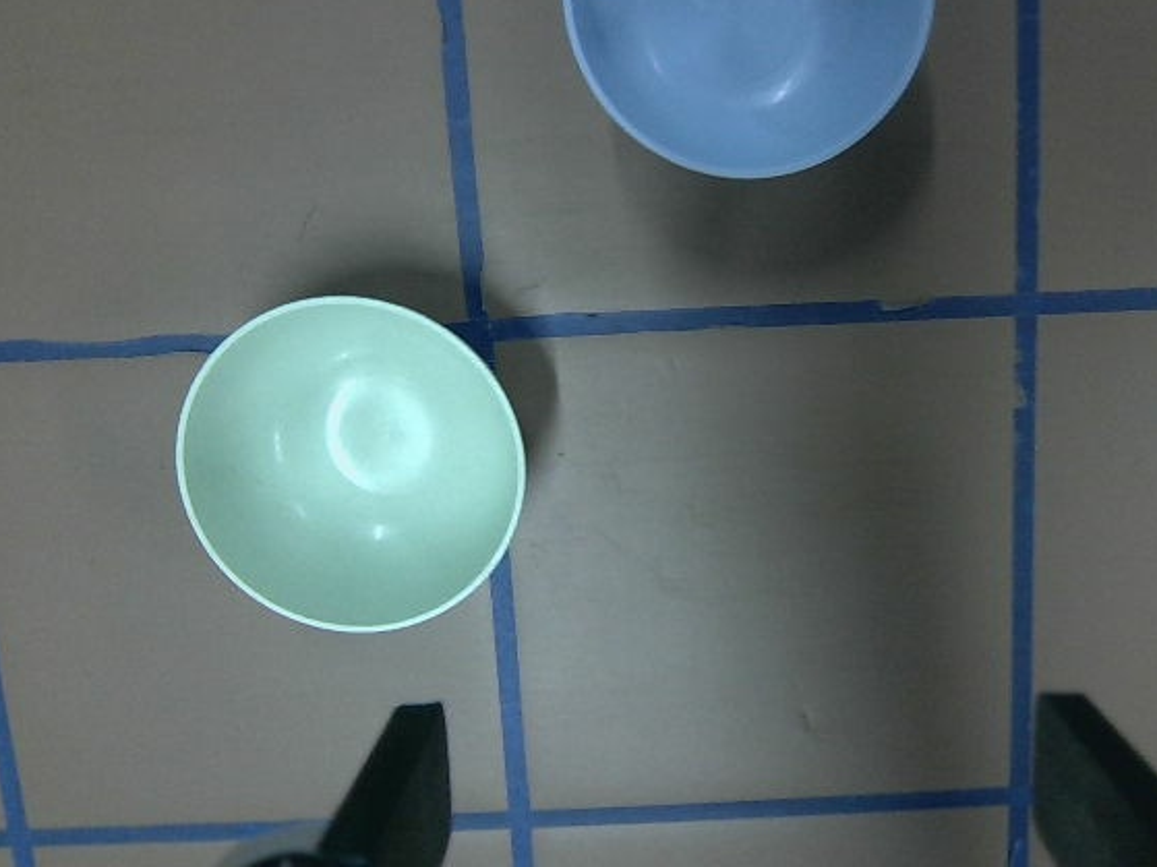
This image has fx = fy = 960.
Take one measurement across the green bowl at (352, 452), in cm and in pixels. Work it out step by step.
Physical size ≈ 13.7 cm
Edges: (191, 385), (508, 543)
Apparent size = √((508 - 191)² + (543 - 385)²) = 354 px
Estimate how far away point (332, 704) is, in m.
0.454
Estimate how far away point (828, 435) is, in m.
0.434
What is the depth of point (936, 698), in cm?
45.7
